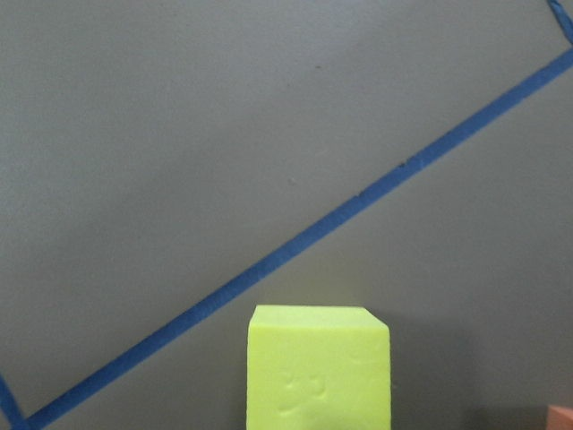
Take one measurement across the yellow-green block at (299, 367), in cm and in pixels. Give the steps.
Real span: about 6.1 cm
Opposite edges: (248, 367), (389, 367)
Apparent span = 389 - 248 = 141 px
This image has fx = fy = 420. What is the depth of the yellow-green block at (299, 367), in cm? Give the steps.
Distance from the camera = focal length * real span / apparent span = 420 * 6.1 / 141 = 18.2 cm
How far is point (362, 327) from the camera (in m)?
0.183
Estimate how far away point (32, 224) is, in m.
0.244
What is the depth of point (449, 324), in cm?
24.0
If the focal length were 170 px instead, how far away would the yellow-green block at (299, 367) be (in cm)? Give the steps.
Distance from the camera = focal length * real span / apparent span = 170 * 6.1 / 141 = 7.4 cm
